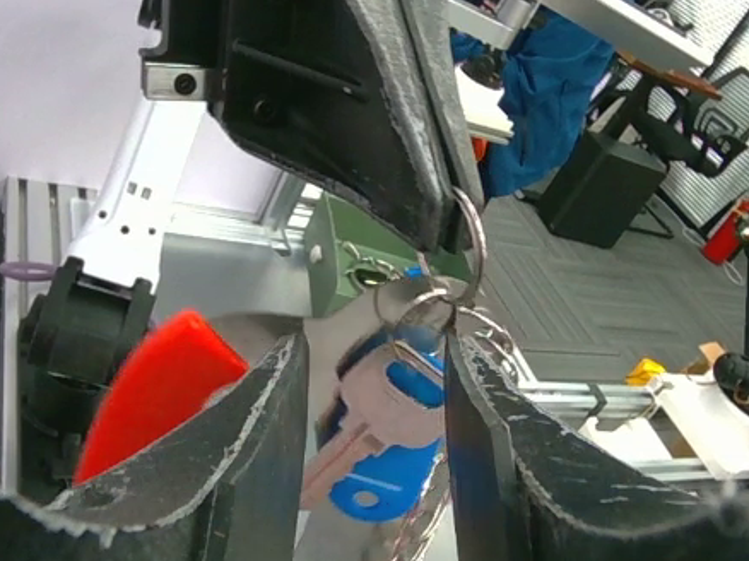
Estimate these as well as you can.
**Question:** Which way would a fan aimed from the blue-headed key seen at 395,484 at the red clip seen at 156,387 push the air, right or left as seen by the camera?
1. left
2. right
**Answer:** 1

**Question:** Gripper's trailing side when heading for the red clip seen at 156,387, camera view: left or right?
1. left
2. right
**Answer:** 2

